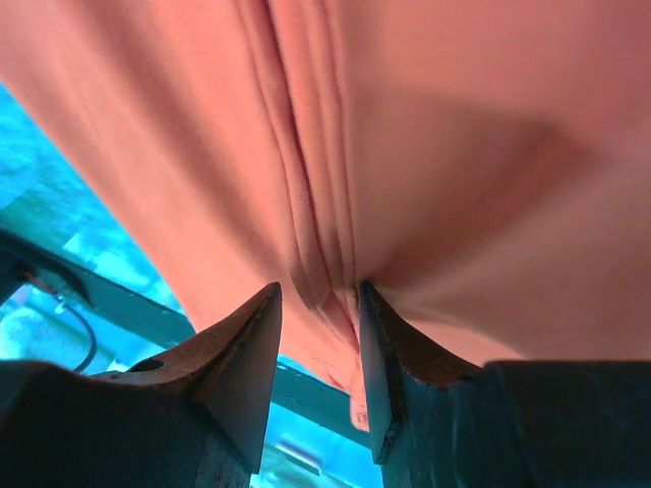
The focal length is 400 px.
The TCP must translate sideways to align with the cloth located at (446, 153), by 0.03 m to the right.
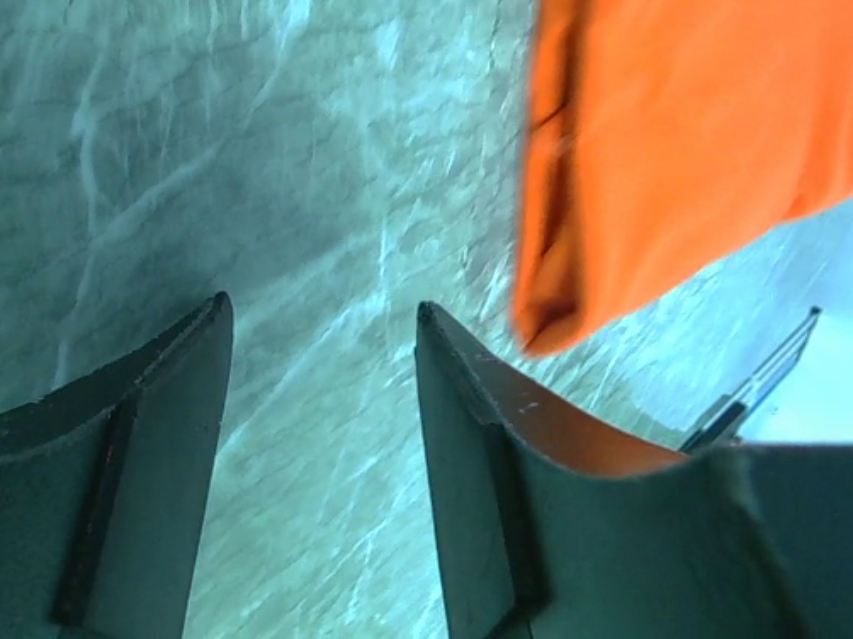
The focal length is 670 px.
The TCP must translate sideways to align with the orange-red cloth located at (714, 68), by 0.12 m to the right.
